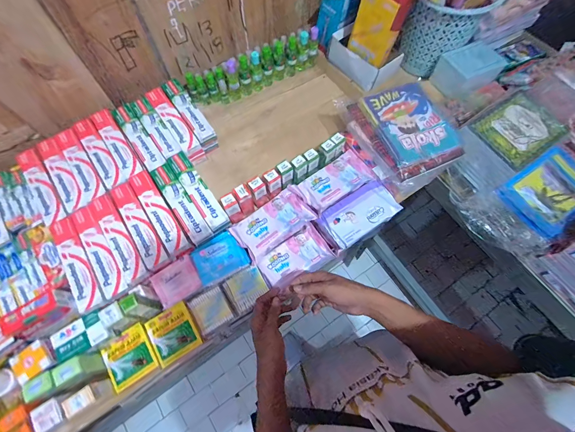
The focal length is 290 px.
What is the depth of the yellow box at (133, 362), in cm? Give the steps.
Opposite edges: (107, 371), (150, 343)
True size ≈ 9.9 cm
Size in pixels = √((150 - 107)² + (371 - 343)²) = 51 px
Depth = focal length · true size / size in pixels = 290 · 9.9 / 51 = 56.3 cm
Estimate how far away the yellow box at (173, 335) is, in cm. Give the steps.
Opposite edges: (152, 345), (194, 321)
True size ≈ 9.6 cm
Size in pixels = √((194 - 152)² + (345 - 321)²) = 48 px
Depth = focal length · true size / size in pixels = 290 · 9.6 / 48 = 58.0 cm
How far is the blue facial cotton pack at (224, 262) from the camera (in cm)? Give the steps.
Opposite edges: (198, 276), (245, 249)
True size ≈ 11.5 cm
Size in pixels = √((245 - 198)² + (276 - 249)²) = 54 px
Depth = focal length · true size / size in pixels = 290 · 11.5 / 54 = 61.8 cm
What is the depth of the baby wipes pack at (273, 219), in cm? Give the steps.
Opposite edges: (241, 245), (304, 200)
True size ≈ 17.5 cm
Size in pixels = √((304 - 241)² + (245 - 200)²) = 77 px
Depth = focal length · true size / size in pixels = 290 · 17.5 / 77 = 65.9 cm
